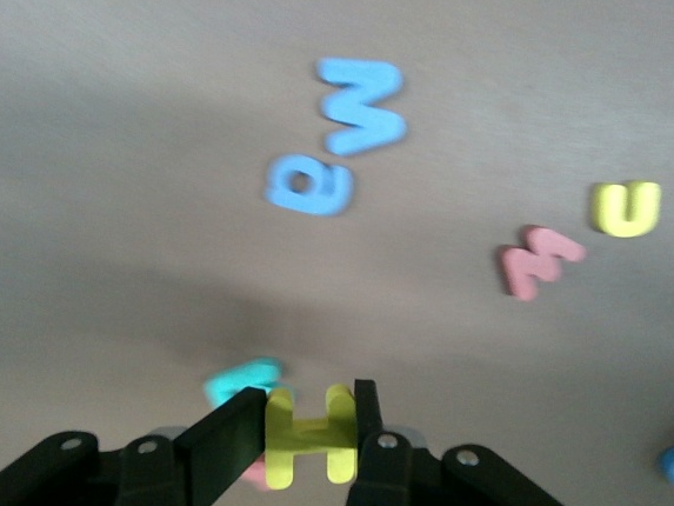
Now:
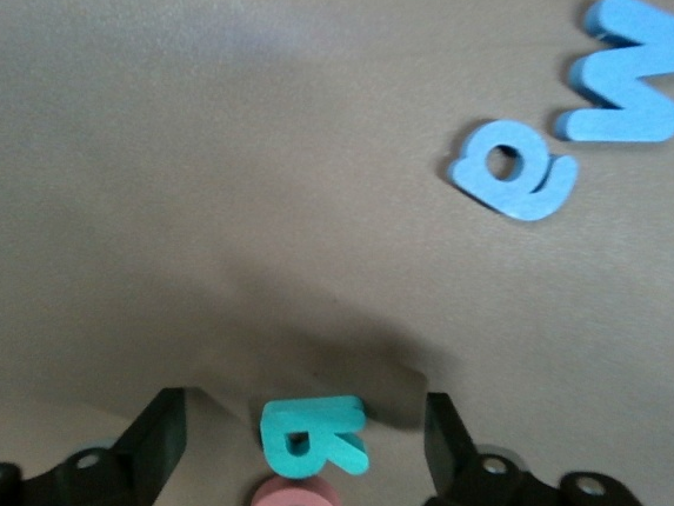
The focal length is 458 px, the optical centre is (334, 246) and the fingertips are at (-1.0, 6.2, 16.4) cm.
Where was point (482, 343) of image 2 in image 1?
[338, 297]
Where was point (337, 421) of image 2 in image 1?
[258, 376]
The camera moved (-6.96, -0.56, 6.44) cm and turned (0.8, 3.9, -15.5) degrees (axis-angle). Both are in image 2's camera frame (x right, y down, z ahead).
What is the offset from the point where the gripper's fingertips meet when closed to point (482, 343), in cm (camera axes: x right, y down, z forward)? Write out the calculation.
In image 1: (338, 297)
Lens distortion: small
Without the rotation = (338, 297) rotated by (-0.8, -3.9, 15.5) degrees = (292, 299)
Shift in x = 292 - 482 = -190 px
Pixels from centre = 292 - 334 = -42 px
Depth = (focal length * move right - pixels from centre * move ahead) / shift = (458 * (-6.96) - (-42) * 6.44) / (-190) = (-3187.68 - (-270.48)) / (-190) = -2917.2 / (-190) = 15.4 cm
Right of the camera = (x - centre x) * depth / focal length = (482 - 334) * 15.4 / 458 = 5.0 cm
Down from the camera = (y - centre y) * depth / focal length = (343 - 246) * 15.4 / 458 = 3.3 cm
Offset = (right, down, depth) - fingertips = (5.0, 3.3, 15.4) - (-1.0, 6.2, 16.4) = (6.0, -2.9, -1.0) cm
Between the fingers? no
